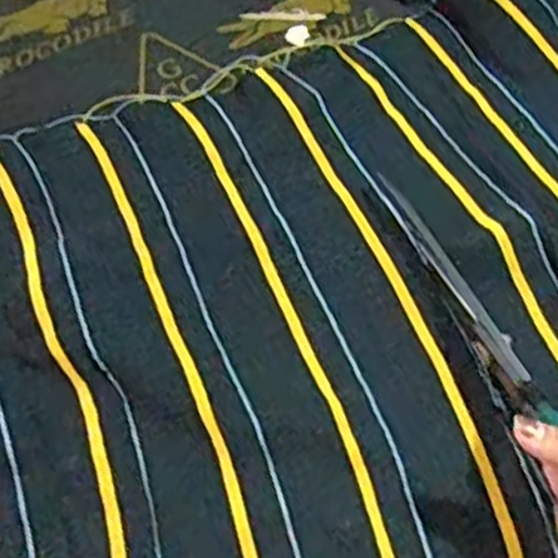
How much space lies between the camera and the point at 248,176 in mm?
609

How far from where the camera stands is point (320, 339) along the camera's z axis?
555 millimetres

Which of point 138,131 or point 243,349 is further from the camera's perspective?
point 138,131

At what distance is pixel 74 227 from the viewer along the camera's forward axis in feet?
1.95

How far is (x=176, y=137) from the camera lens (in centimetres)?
62.9

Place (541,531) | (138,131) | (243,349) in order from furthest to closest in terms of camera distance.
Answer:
(138,131)
(243,349)
(541,531)

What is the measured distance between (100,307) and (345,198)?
0.581 feet

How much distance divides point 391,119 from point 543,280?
16.9 cm

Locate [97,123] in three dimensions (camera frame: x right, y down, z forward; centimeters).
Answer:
(-13.2, -11.5, 63.8)

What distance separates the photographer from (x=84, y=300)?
22.22 inches

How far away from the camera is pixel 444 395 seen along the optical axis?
531mm

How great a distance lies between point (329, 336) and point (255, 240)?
0.09m

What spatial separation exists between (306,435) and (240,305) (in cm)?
9.6

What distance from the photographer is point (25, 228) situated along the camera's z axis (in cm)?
59.9

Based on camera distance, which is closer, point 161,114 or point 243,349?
point 243,349

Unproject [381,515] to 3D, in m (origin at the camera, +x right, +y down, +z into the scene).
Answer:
(0.060, 0.135, 0.505)

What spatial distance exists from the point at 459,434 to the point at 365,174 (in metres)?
0.19

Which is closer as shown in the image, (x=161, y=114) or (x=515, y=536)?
(x=515, y=536)

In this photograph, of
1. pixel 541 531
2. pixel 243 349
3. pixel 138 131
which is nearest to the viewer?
pixel 541 531

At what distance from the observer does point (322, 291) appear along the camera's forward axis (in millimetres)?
568

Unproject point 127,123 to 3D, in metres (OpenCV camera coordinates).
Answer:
(-0.111, -0.115, 0.638)

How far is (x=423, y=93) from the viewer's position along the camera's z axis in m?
0.64

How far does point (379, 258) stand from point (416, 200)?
2.07 inches
